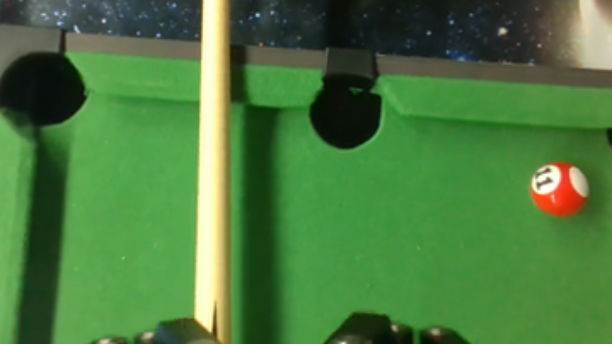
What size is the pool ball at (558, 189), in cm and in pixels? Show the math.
True span ≈ 2.5 cm
Edges: (532, 189), (588, 189)
Span in pixels = 588 - 532 = 56 px
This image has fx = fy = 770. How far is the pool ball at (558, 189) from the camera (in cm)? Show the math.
Depth = focal length × true span / span in pixels = 770 × 2.5 / 56 = 34.4 cm
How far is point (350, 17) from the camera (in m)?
0.432
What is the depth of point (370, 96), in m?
0.386
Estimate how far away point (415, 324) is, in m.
0.369
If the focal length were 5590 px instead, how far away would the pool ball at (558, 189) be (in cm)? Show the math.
Depth = focal length × true span / span in pixels = 5590 × 2.5 / 56 = 249.6 cm
